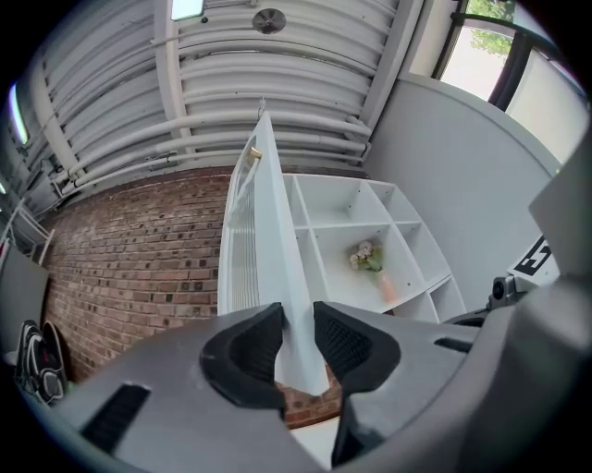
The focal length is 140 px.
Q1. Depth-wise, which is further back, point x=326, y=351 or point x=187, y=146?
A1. point x=187, y=146

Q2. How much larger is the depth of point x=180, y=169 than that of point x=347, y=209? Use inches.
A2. 5.3

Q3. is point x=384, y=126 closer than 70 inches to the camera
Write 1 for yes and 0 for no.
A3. 1

